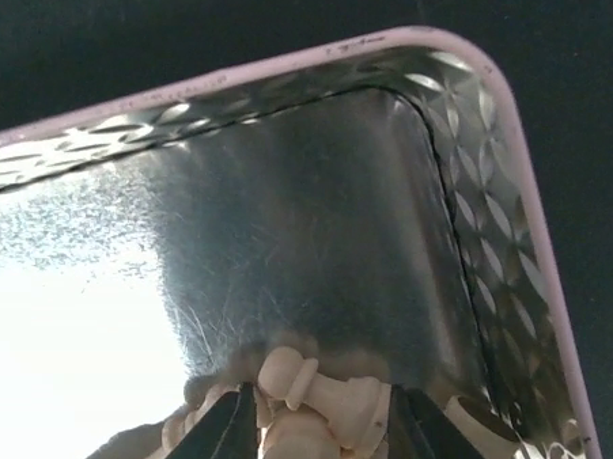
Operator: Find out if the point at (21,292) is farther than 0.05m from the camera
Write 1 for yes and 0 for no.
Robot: 1
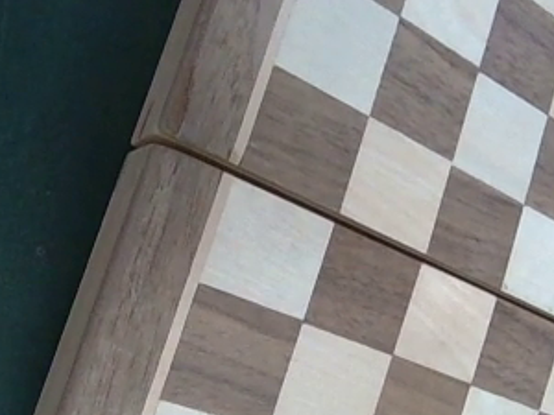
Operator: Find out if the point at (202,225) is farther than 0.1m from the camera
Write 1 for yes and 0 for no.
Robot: 1
